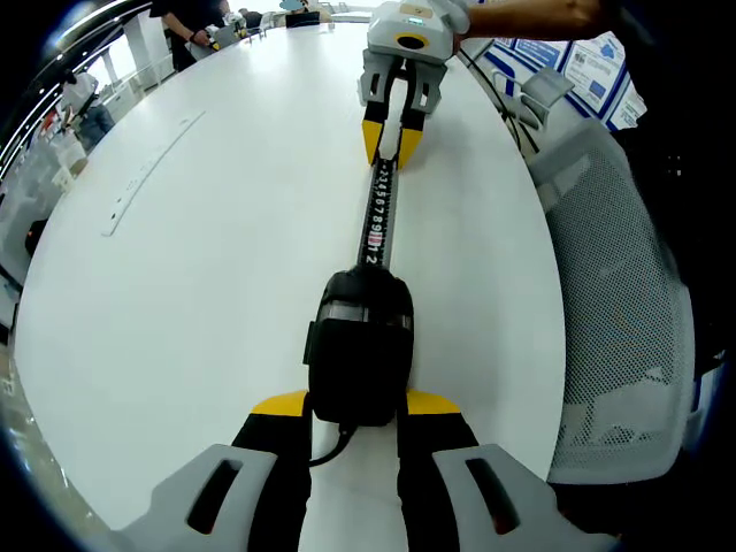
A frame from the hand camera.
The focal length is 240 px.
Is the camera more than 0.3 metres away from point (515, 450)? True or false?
false

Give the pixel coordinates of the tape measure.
(359, 346)

